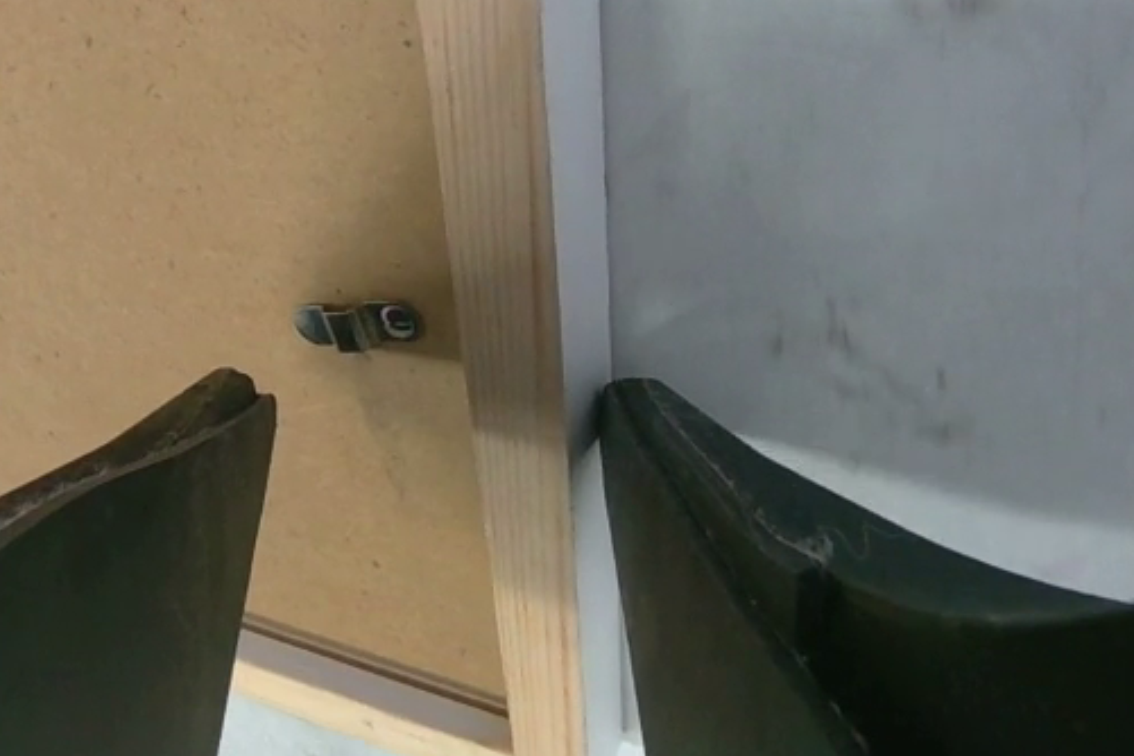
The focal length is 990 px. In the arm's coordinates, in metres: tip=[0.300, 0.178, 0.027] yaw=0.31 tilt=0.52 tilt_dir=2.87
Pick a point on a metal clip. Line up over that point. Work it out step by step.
Metal clip: pixel (361, 324)
Where the gripper would land: (455, 350)
Offset right in the picture ≈ -0.016 m
Offset up in the picture ≈ 0.001 m
Picture right, in the arm's axes = (cos(yaw), sin(yaw)) = (cos(0.31), sin(0.31)) = (0.952, 0.305)
Picture up, in the arm's axes = (-sin(yaw), cos(yaw)) = (-0.305, 0.952)
Move = offset right × picture right + offset up × picture up = -0.016 × (0.952, 0.305) + 0.001 × (-0.305, 0.952) = (-0.016, -0.004) m
New position = tip + move = (0.300, 0.178) + (-0.016, -0.004) = (0.284, 0.174) m
Length of the move = √((-0.016)² + (-0.004)²) = 0.016 m
Already lined up (within 0.02 m)? 0.016 < 0.02, so yes
